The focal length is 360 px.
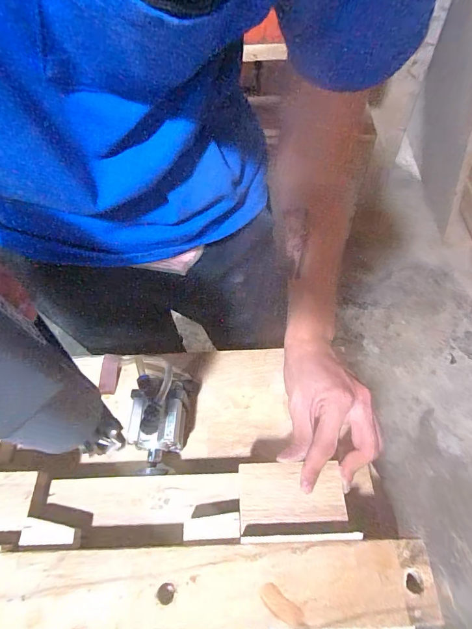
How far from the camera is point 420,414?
1479 millimetres

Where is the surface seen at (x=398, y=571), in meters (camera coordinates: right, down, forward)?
(0.129, 0.204, 0.289)

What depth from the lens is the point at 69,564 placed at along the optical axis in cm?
30.4

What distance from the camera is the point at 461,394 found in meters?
1.406

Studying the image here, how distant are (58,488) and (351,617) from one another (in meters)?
0.288

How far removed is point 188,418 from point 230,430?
0.052m

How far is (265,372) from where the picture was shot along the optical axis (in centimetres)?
46.1

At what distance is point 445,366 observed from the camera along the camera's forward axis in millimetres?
1492

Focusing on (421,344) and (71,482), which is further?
(421,344)

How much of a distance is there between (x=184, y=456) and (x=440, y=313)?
58.95 inches

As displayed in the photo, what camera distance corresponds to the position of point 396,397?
158.4cm

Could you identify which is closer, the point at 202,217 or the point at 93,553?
the point at 93,553

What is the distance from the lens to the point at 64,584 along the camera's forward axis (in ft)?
0.976

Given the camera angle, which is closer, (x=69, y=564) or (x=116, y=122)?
(x=116, y=122)

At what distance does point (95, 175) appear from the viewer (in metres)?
0.288

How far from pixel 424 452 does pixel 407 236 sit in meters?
0.960

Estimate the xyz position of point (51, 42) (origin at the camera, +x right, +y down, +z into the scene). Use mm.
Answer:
(-103, -151, 203)

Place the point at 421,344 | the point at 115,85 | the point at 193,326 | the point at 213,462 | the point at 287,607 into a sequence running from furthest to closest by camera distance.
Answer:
the point at 421,344 → the point at 193,326 → the point at 213,462 → the point at 287,607 → the point at 115,85

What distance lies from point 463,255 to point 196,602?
1.653 m

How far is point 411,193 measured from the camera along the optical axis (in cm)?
170.2

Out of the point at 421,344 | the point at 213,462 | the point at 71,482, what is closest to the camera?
the point at 71,482

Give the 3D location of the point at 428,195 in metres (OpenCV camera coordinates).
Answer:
(0.868, -0.534, 1.642)

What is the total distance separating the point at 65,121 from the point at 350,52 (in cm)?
21.5
